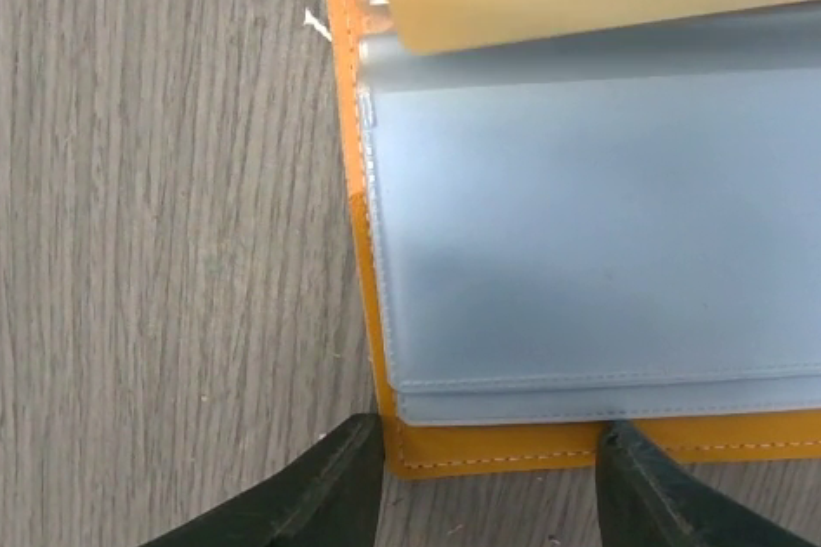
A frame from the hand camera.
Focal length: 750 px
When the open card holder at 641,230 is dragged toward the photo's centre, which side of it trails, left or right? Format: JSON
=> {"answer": "right"}
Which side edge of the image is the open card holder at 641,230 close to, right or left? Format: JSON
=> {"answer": "right"}
